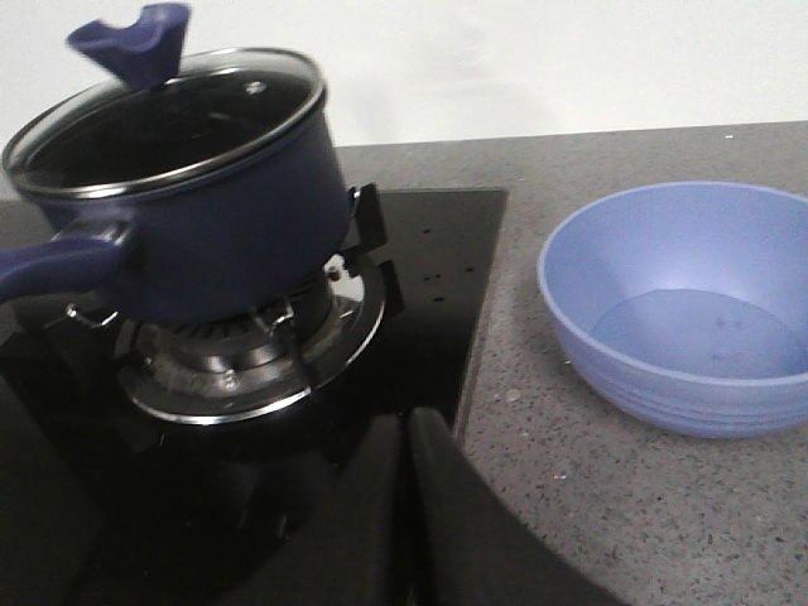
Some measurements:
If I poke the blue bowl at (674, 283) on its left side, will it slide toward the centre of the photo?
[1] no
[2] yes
[1] no

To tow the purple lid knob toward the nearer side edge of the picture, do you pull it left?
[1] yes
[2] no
[1] yes

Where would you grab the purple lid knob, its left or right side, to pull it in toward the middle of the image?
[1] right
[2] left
[1] right

